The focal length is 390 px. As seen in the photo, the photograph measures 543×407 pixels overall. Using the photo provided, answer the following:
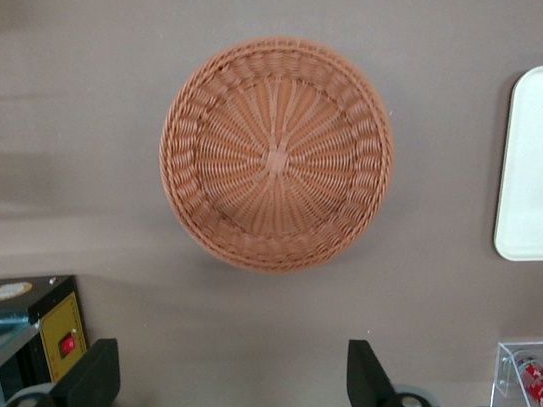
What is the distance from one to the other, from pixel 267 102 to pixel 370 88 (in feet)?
0.430

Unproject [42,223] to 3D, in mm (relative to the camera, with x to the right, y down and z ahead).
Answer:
(-336, 30, 561)

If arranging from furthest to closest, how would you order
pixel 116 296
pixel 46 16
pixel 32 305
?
1. pixel 116 296
2. pixel 46 16
3. pixel 32 305

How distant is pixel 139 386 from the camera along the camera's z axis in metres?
0.615

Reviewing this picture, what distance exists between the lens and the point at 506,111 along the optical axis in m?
0.531

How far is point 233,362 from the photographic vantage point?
1.989ft

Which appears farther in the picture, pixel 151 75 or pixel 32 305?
pixel 151 75

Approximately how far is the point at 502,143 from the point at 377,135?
192mm

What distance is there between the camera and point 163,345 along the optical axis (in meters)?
0.600

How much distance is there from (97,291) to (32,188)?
17.7 centimetres

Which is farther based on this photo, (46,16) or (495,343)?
(495,343)

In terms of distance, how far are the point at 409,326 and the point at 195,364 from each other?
341mm

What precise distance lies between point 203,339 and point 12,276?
306 millimetres

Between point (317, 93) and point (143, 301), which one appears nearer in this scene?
point (317, 93)

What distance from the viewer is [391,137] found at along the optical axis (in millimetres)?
481

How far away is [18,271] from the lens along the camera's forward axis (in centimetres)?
57.4

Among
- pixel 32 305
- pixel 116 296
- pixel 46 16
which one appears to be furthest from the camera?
pixel 116 296

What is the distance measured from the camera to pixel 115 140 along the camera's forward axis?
0.538m

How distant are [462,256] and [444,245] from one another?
0.033 metres

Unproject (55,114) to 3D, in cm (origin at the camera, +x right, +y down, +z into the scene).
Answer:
(-29.6, -12.2, 53.1)

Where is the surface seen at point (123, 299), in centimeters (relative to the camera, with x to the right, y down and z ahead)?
(-22.7, 14.8, 58.5)

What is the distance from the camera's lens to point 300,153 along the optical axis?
53.0 centimetres

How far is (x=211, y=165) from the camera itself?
533mm
